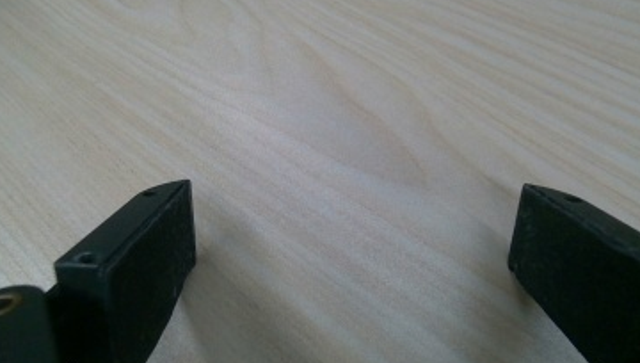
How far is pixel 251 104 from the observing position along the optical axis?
12.5cm

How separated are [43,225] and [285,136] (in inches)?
2.84

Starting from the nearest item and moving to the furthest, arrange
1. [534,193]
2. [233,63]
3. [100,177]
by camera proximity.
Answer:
[534,193] < [100,177] < [233,63]

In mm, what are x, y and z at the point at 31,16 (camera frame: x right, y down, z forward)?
(-110, -63, 143)

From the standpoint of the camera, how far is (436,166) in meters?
0.116

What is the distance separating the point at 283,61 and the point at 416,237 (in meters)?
0.075

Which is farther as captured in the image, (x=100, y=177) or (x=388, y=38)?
(x=388, y=38)

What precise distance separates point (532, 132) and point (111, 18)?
155 millimetres

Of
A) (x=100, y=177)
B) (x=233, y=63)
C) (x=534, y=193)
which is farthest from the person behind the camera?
(x=233, y=63)

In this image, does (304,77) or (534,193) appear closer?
(534,193)

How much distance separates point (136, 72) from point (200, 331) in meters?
0.090

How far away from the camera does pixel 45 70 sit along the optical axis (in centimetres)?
13.0

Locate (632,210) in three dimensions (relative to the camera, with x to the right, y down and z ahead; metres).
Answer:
(0.089, 0.008, 0.111)

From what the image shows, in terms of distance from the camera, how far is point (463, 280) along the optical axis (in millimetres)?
101

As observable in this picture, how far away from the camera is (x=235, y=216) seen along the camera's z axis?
0.352 feet

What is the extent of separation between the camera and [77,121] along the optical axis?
12.1 cm

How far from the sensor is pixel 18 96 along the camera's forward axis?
0.125m

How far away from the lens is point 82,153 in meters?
0.116

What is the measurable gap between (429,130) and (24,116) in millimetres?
130

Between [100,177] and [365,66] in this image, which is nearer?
[100,177]

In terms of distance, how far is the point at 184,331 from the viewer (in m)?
0.093

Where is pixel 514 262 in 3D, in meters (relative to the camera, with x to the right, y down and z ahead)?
(0.049, 0.020, 0.099)

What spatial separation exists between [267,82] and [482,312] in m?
0.094
